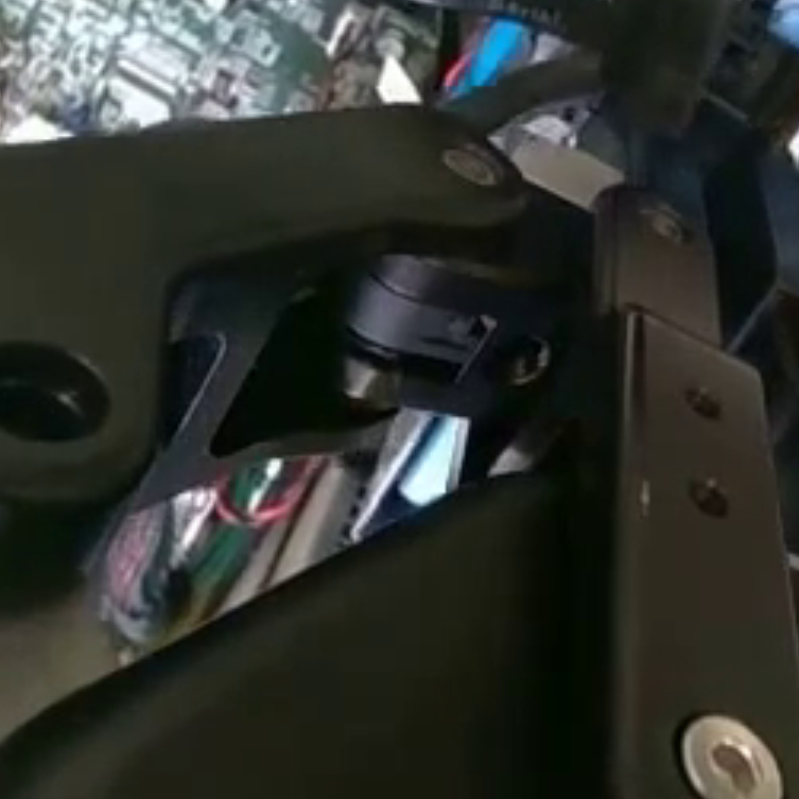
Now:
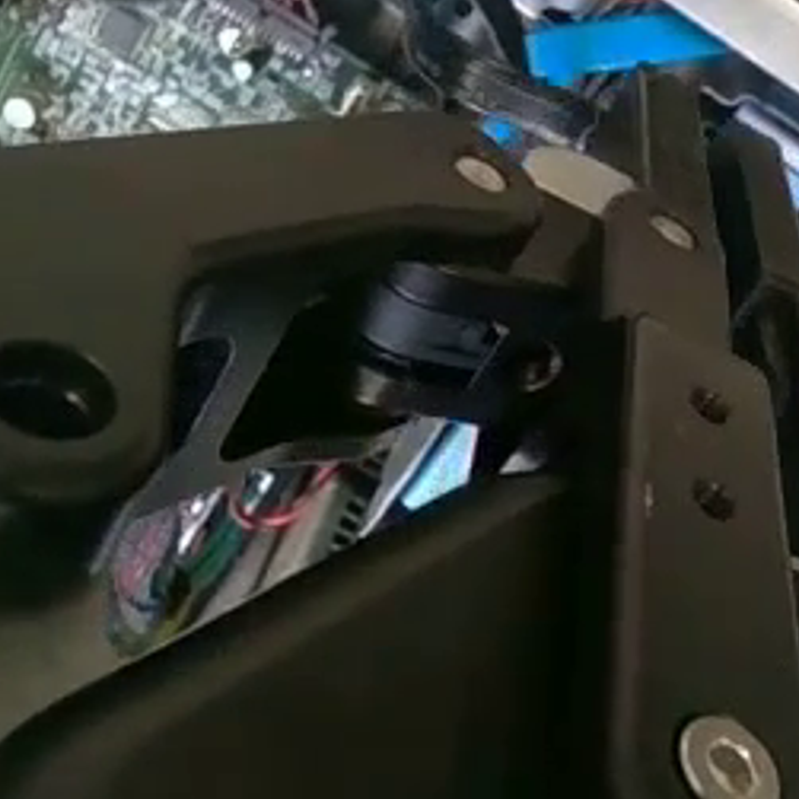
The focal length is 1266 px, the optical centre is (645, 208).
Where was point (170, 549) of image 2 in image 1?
[162, 548]
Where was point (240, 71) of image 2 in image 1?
[214, 1]
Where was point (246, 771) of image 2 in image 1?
on the gripper
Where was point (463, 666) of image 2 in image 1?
on the gripper
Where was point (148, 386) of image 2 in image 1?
on the gripper
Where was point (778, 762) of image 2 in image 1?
on the gripper
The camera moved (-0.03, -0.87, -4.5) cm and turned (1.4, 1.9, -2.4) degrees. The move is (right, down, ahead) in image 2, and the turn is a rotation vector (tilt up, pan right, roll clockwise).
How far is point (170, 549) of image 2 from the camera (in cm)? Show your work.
Same point in image 1: (162, 548)
Lens distortion: small
Corrected for the turn = (162, 548) rotated by (-1.4, -1.9, 2.4) degrees = (95, 564)
Shift in x = 95 - 170 = -75 px
Pixels from centre = 95 - 645 = -550 px
Depth = (focal length × move right - pixels from centre × move ahead) / shift = (1266 × (-0.03) - (-550) × (-4.5)) / (-75) = (-37.98 - 2475) / (-75) = -2512.98 / (-75) = 33.5 cm
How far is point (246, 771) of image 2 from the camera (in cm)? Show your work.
Same point in image 1: it moves with the camera, so can't triangulate
Depth by eye ≈ 6.1 cm
